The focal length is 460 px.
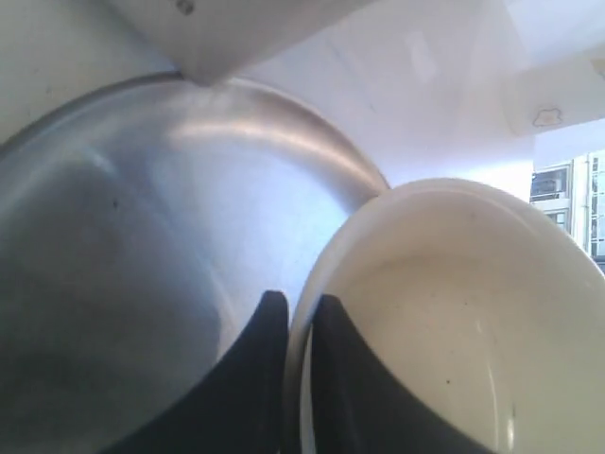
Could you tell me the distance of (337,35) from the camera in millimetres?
303

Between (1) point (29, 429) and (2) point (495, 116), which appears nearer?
(1) point (29, 429)

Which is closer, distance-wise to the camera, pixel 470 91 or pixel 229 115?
pixel 229 115

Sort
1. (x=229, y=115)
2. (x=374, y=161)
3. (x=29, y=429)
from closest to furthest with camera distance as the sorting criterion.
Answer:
1. (x=29, y=429)
2. (x=229, y=115)
3. (x=374, y=161)

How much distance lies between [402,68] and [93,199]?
0.26 metres

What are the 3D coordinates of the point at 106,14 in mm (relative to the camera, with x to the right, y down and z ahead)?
(-76, -75, 184)

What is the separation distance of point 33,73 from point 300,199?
121 millimetres

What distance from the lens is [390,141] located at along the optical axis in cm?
33.0

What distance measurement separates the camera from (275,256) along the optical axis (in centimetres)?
21.5

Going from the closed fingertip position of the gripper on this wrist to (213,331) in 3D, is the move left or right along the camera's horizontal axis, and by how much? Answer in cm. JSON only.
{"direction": "left", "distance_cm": 3.4}

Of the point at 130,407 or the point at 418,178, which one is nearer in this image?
the point at 130,407

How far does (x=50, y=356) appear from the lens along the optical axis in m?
0.15

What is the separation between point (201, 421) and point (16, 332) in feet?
0.35

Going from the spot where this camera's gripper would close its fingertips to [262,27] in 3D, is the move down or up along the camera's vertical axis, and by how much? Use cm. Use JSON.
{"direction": "up", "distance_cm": 9.2}

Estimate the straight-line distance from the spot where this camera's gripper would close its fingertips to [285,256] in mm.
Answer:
100

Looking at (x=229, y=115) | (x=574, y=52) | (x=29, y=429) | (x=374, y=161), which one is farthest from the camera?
(x=574, y=52)

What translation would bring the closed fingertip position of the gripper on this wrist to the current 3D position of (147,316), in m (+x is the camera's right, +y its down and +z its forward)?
(-0.056, 0.009, 0.054)

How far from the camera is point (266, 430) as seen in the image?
0.06 metres

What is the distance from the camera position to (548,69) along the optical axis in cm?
45.2

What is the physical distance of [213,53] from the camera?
172mm

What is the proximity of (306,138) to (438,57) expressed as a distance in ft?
0.74

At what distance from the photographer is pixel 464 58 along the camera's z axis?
17.67 inches

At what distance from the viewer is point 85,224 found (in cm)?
16.6

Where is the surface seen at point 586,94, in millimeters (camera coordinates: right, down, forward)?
(266, -105, 438)

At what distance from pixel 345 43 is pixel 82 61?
18.1 centimetres

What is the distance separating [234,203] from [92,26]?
0.287 ft

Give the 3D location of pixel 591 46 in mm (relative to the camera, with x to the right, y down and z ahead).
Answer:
(263, -145, 427)
